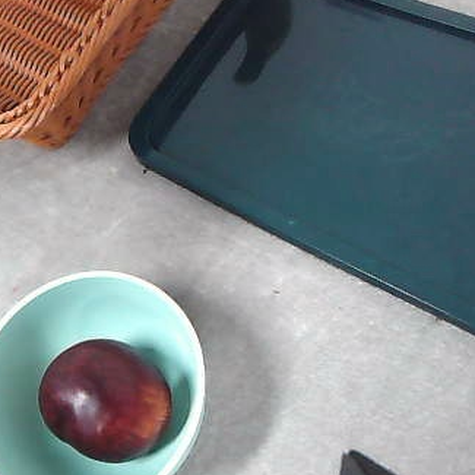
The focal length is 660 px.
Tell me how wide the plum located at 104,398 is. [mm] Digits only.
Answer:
64
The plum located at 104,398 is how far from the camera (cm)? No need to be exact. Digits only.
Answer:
30
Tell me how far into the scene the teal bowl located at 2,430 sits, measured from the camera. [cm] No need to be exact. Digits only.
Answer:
34
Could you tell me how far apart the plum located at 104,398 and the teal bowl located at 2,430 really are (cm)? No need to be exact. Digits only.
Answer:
7
